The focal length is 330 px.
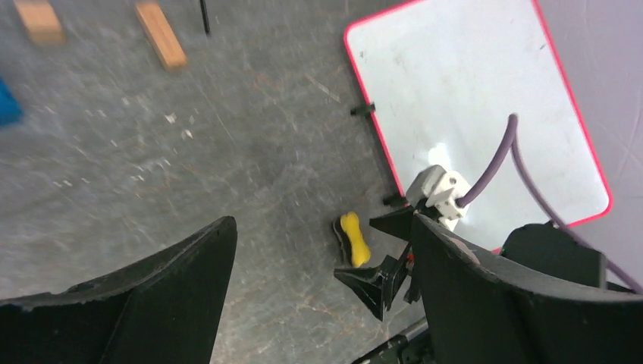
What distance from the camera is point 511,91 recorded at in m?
0.51

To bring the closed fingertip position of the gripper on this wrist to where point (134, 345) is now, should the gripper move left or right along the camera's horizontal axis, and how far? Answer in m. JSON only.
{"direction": "left", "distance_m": 0.039}

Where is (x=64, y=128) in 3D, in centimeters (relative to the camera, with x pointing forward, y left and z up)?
(31.0, 25.1, 5.2)

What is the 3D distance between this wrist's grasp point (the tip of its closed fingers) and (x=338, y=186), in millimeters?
337

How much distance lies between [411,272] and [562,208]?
1.085ft

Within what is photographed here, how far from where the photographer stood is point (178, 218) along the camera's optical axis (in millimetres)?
352

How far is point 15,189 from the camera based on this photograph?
0.28m

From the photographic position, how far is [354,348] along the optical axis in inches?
17.43

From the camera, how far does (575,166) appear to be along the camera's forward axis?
49.9 cm

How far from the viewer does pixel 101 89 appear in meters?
0.34

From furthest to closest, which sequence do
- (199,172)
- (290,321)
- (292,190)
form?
1. (292,190)
2. (290,321)
3. (199,172)

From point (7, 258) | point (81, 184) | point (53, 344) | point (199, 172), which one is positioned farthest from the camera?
point (199, 172)

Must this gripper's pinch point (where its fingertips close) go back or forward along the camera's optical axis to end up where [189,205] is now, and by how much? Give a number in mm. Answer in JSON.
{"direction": "forward", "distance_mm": 212}

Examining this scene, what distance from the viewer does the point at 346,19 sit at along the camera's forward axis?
1.873ft

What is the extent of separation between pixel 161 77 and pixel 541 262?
0.41 m

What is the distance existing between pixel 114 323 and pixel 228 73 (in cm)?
40.4

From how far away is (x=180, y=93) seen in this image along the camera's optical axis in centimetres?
38.0

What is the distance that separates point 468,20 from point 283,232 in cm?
43.0

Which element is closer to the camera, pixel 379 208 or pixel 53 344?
pixel 53 344

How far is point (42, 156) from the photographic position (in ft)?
0.97

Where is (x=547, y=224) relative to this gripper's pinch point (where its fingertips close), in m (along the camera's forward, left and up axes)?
(0.108, -0.176, -0.014)

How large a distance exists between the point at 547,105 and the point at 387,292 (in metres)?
0.41

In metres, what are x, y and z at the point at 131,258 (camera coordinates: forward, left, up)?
(0.320, 0.192, -0.074)

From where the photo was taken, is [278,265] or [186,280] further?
[278,265]

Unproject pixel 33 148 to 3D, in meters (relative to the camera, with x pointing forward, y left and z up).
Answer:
(0.295, 0.267, 0.032)

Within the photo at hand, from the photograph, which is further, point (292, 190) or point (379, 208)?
point (379, 208)

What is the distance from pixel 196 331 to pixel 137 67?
1.160 feet
